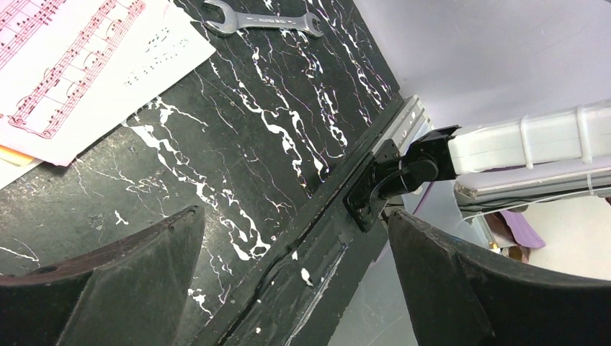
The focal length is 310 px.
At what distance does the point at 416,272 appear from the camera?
114mm

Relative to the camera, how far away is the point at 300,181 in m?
0.431

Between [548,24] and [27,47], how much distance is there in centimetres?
71.8

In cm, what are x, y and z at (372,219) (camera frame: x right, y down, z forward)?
(11.8, 7.0, 50.3)

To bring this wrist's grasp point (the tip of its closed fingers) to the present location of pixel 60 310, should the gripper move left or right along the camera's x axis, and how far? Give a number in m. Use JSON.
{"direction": "left", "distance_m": 0.045}

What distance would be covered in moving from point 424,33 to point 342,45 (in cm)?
18.8

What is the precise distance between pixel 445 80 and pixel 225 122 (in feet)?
1.699

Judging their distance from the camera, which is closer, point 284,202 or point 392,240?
point 392,240

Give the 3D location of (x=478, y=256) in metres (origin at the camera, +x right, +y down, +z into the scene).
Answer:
(0.049, 0.022, 0.086)

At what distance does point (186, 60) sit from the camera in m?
0.343

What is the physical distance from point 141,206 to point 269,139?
0.589ft

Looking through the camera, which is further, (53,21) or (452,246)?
(53,21)

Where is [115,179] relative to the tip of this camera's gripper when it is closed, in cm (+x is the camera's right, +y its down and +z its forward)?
(-16.4, -1.5, 13.0)

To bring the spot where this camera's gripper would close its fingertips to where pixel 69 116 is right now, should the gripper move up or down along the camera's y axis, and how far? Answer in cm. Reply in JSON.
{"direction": "up", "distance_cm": 6.8}

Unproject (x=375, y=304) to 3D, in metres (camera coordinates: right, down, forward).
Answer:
(0.117, 0.199, 0.481)

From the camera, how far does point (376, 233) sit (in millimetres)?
521

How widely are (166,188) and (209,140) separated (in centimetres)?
7.4

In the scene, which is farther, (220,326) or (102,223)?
(220,326)

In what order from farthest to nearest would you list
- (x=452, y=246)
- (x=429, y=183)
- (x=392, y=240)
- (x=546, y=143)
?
(x=429, y=183), (x=546, y=143), (x=392, y=240), (x=452, y=246)

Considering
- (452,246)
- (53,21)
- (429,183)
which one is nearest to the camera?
(452,246)

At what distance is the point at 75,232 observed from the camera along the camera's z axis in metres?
0.252

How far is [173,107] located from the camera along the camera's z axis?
330mm

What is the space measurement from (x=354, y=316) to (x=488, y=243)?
0.574m

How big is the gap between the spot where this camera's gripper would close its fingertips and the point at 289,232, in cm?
25.8

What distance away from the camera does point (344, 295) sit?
44.0 cm

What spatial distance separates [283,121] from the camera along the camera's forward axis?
43.4 centimetres

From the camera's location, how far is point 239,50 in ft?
1.340
